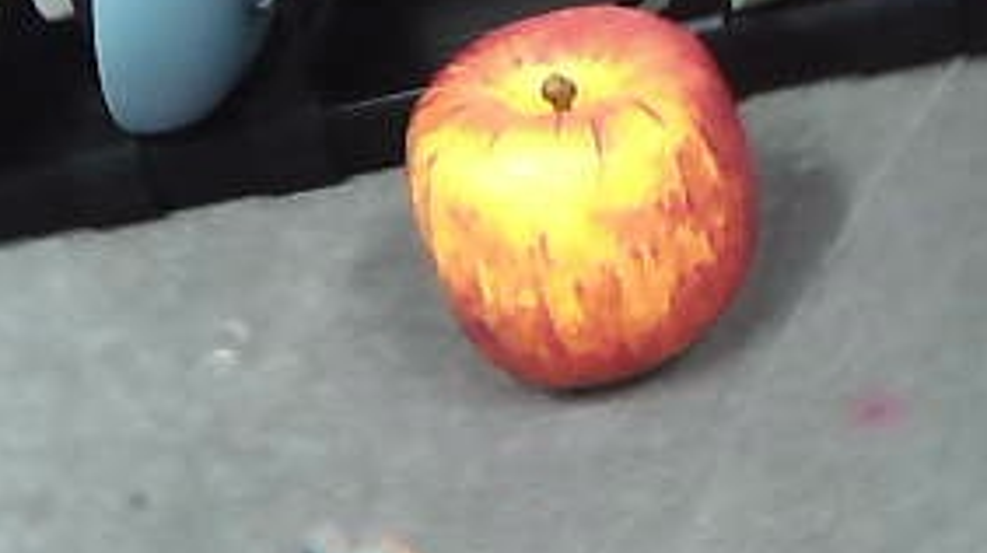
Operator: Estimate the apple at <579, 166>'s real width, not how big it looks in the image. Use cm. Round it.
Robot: 6
